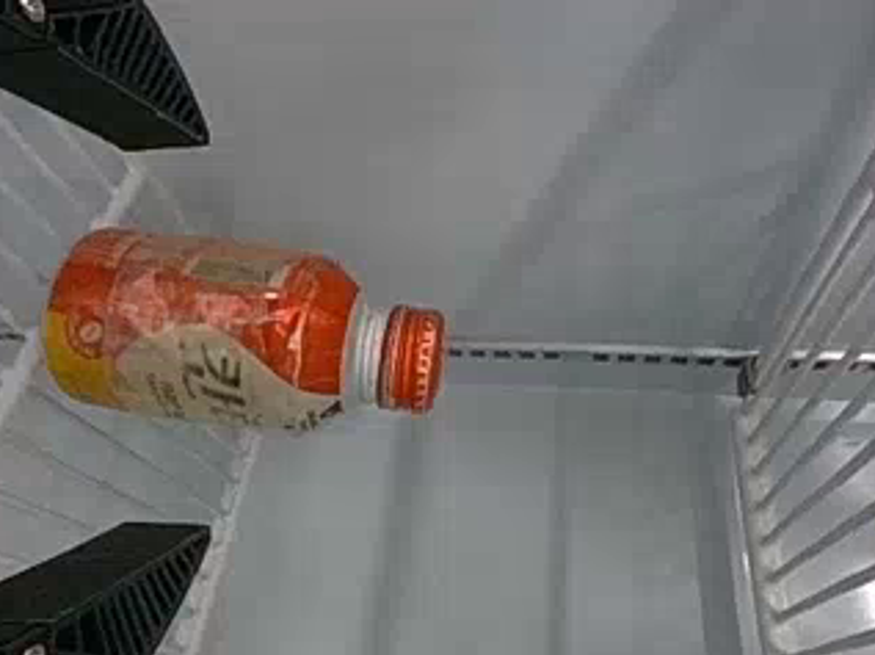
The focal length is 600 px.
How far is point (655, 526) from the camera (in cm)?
32.4
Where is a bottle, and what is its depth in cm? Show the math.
Position in the image: (213, 330)
Edge pixels: (49, 312), (441, 355)
Size in the image = sqrt((441 - 49)**2 + (355 - 312)**2) = 394 px
Physical size ~ 12.7 cm
Distance from the camera = focal length * physical size / size in the image = 600 * 12.7 / 394 = 19.3 cm
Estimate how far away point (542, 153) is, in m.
0.231
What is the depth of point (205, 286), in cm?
19.0
